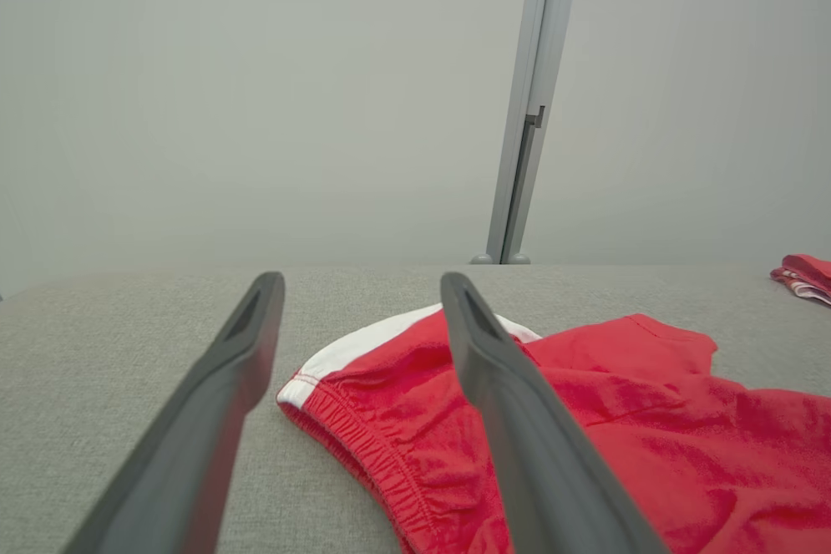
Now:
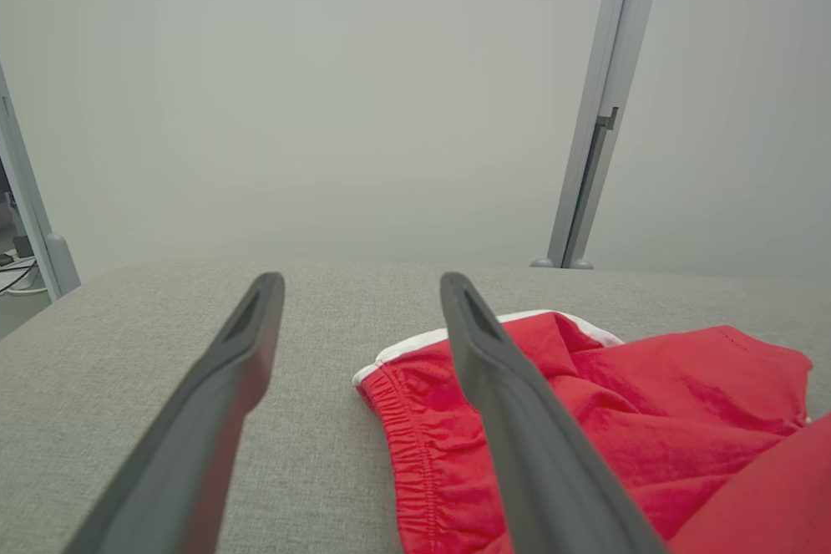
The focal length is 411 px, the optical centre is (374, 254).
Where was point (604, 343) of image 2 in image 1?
[521, 338]
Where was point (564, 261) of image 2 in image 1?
[502, 257]
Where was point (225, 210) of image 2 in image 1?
[158, 218]
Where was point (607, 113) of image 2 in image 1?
[535, 111]
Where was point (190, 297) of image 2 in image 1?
[106, 315]
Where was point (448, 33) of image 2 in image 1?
[377, 34]
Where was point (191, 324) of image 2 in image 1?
[104, 344]
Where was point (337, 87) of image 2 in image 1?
[269, 88]
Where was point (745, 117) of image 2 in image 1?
[661, 113]
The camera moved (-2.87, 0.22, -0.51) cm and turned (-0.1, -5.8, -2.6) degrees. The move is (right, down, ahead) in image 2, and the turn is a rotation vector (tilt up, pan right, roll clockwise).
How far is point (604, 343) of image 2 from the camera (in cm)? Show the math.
Match in image 1: (521, 338)
Lens distortion: small
With the camera's turn undone = (521, 338) rotated by (0.1, 5.8, 2.6) degrees = (566, 349)
Shift in x = 566 − 604 = -38 px
Pixels from centre = 566 − 374 = 192 px
Depth = (focal length × move right − pixels from centre × move ahead) ÷ shift = (411 × (-2.87) − 192 × (-0.51)) ÷ (-38) = (-1179.57 − (-97.92)) ÷ (-38) = -1081.65 ÷ (-38) = 28.5 cm
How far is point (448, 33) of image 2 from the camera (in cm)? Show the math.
Match in image 1: (377, 34)
Lens distortion: small
With the camera's turn undone = (377, 34) rotated by (0.1, 5.8, 2.6) degrees = (429, 33)
Shift in x = 429 − 448 = -19 px
Pixels from centre = 429 − 374 = 55 px
Depth = (focal length × move right − pixels from centre × move ahead) ÷ shift = (411 × (-2.87) − 55 × (-0.51)) ÷ (-19) = (-1179.57 − (-28.05)) ÷ (-19) = -1151.52 ÷ (-19) = 60.6 cm
